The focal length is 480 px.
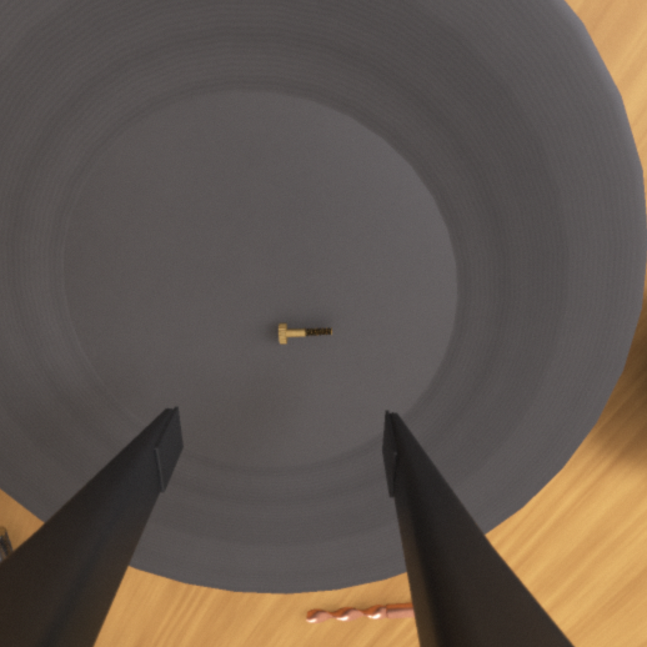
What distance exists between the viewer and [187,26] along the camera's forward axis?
127mm

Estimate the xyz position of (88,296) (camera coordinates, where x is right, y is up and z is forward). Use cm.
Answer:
(-8.1, 0.9, 16.3)

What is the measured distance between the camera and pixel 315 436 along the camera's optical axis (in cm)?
18.4

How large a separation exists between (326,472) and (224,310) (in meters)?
0.076

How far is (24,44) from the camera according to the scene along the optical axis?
0.408 ft

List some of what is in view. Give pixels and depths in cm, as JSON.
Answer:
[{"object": "plate", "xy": [297, 206], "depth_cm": 15.0}, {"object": "bolt", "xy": [300, 332], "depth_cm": 16.2}]

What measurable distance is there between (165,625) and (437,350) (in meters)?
0.191

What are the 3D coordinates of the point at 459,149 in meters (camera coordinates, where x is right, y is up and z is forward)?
(0.039, 0.050, 0.139)

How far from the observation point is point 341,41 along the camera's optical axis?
0.128m

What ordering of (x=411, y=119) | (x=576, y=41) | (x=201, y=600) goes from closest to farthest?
1. (x=576, y=41)
2. (x=411, y=119)
3. (x=201, y=600)

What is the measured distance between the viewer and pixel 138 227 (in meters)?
0.154

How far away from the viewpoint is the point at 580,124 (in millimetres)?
126

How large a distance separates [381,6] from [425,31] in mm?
13

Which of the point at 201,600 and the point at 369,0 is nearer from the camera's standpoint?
the point at 369,0

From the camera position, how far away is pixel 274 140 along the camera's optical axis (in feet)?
0.468

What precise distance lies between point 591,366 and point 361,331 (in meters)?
0.073

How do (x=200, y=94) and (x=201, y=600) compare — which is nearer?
(x=200, y=94)

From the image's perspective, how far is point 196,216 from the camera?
0.499 ft
